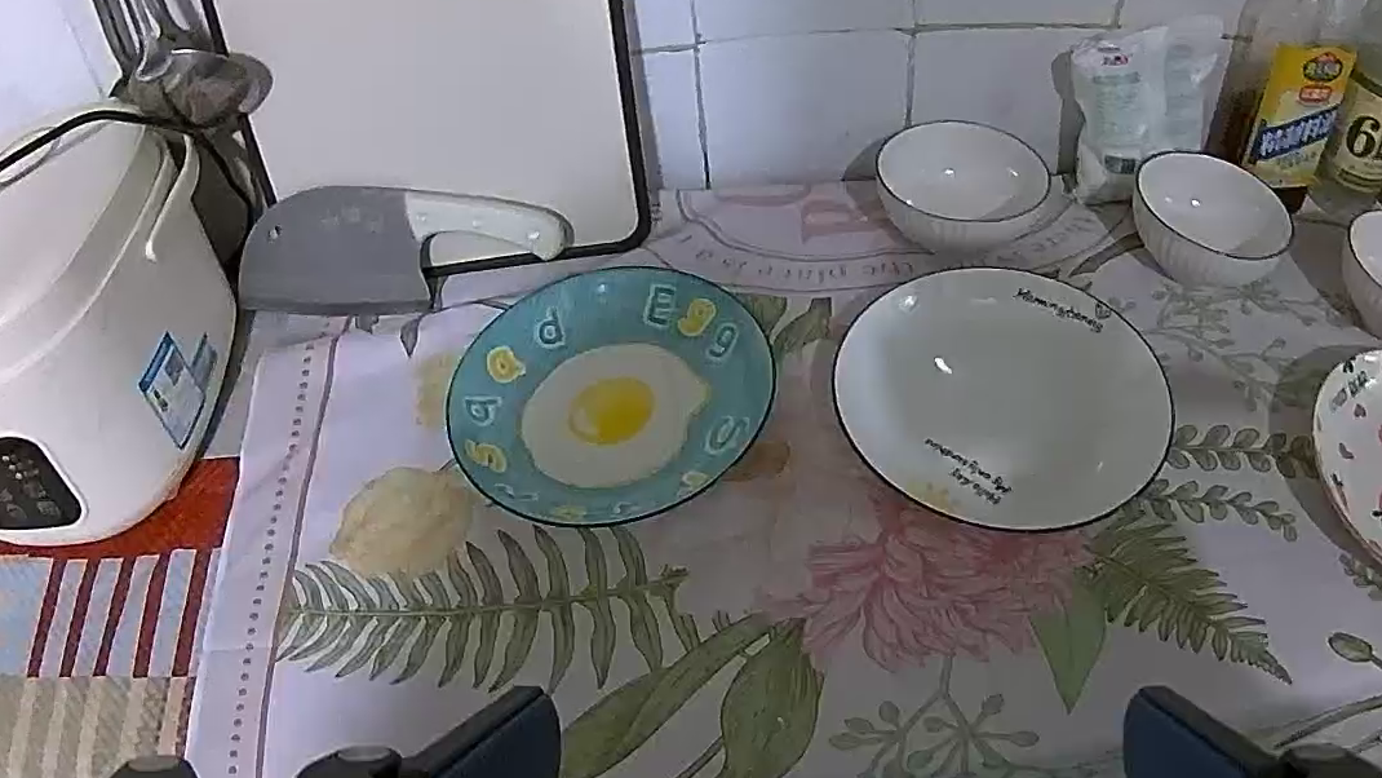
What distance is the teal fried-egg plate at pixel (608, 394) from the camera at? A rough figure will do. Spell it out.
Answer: sixty centimetres
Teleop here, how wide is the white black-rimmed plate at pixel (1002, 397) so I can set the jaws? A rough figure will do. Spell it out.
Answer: twenty-one centimetres
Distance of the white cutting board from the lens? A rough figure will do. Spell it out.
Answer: fifty-one centimetres
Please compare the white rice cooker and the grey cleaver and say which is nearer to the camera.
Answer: the white rice cooker
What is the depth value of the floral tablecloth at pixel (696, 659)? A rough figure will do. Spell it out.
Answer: fifty centimetres
